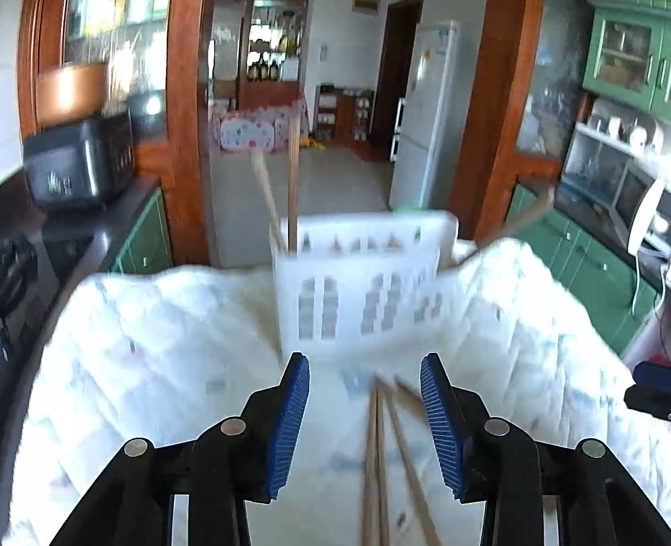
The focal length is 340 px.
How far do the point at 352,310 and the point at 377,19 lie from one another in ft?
14.96

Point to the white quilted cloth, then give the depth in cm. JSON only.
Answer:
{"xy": [142, 361], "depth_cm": 33.2}

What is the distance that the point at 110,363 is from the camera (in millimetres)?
320

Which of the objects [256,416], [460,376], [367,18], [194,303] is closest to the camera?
[256,416]

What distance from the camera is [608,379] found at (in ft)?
1.08

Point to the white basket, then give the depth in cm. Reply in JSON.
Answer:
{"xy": [361, 295], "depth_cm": 30.6}

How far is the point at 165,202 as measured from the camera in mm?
985

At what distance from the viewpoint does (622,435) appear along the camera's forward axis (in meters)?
0.26

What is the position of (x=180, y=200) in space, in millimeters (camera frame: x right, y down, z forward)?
(-506, -233, 997)

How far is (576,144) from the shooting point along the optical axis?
115.0 centimetres

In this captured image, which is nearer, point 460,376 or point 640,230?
point 460,376

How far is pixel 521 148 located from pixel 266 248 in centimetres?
152.2

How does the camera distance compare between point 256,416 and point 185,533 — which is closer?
point 256,416

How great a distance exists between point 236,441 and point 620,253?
45.41 inches

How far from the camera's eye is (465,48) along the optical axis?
59.65 inches

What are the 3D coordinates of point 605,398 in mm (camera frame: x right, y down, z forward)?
(344, 163, 308)

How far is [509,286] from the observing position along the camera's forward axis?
19.10 inches

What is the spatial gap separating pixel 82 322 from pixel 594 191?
164.1 centimetres

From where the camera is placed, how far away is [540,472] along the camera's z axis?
5.4cm
